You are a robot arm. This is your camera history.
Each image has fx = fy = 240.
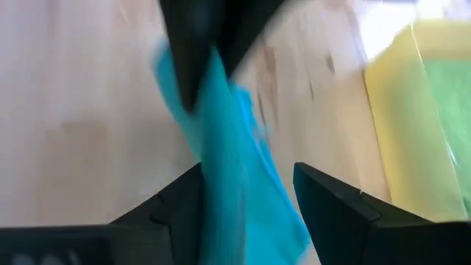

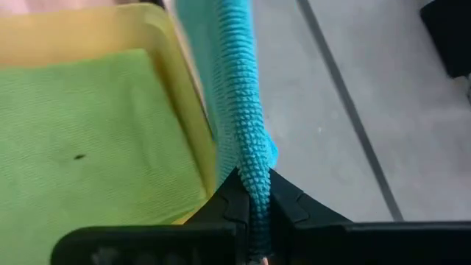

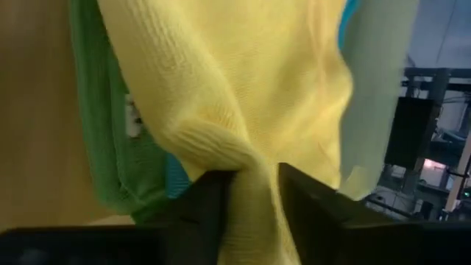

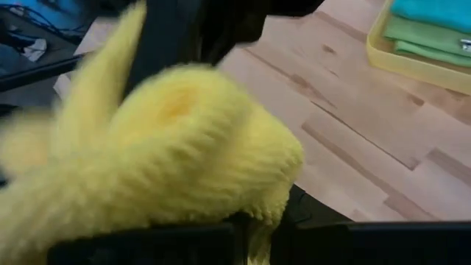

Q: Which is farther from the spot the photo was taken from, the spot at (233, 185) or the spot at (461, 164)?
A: The spot at (461, 164).
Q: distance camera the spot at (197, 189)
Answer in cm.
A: Maybe 7.2 centimeters.
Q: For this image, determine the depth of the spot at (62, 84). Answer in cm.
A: Looks like 64.8 centimeters.
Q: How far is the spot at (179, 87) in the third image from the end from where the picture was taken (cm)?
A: That's 21.3 centimeters.
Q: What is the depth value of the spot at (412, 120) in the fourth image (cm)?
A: Roughly 33.3 centimeters.
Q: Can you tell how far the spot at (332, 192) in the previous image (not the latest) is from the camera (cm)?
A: 7.6 centimeters or so.
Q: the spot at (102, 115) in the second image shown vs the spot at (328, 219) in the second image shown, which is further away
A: The farther one is the spot at (102, 115) in the second image shown.
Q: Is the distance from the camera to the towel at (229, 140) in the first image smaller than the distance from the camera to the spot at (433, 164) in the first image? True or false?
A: True
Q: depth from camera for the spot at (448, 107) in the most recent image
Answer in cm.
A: Roughly 31.9 centimeters from the viewpoint.
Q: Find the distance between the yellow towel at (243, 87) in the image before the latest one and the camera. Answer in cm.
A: Its depth is about 14.3 centimeters.
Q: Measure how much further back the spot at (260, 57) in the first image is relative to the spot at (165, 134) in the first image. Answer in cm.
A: Around 3.6 centimeters deeper.
